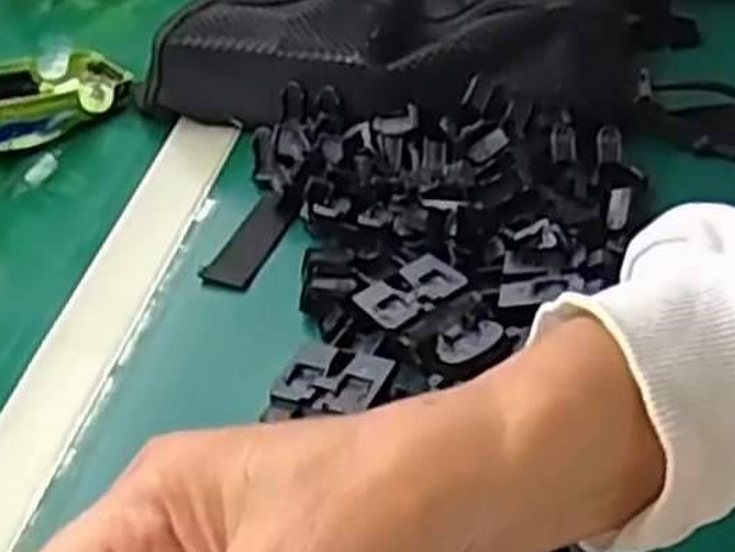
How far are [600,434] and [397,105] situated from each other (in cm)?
33.4

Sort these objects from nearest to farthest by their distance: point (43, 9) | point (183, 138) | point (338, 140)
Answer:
point (338, 140)
point (183, 138)
point (43, 9)

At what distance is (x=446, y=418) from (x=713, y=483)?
81 millimetres

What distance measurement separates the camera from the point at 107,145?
64.2 cm

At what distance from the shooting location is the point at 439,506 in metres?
0.230

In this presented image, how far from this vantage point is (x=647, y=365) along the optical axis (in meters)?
0.259

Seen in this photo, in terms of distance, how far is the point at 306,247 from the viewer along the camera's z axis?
527 millimetres

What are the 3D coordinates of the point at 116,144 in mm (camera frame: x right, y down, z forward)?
(-148, -76, 641)

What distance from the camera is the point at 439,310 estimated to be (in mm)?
463

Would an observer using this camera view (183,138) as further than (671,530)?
Yes

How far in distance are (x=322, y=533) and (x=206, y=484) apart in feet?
0.104

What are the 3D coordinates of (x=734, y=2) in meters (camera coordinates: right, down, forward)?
(0.222, -0.163, 0.653)

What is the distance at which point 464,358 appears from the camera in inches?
17.15

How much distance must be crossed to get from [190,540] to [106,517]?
20 millimetres

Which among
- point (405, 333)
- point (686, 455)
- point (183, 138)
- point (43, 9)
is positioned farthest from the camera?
point (43, 9)

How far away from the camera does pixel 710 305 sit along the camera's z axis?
0.890ft

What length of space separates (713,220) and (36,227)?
415 millimetres

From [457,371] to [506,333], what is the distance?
0.027 m

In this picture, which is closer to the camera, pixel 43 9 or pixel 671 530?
pixel 671 530

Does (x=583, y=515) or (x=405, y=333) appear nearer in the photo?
(x=583, y=515)

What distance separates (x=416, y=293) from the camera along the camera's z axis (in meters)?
0.472

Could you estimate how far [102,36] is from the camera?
2.648 feet

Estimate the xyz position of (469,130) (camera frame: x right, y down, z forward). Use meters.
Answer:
(0.052, -0.072, 0.538)
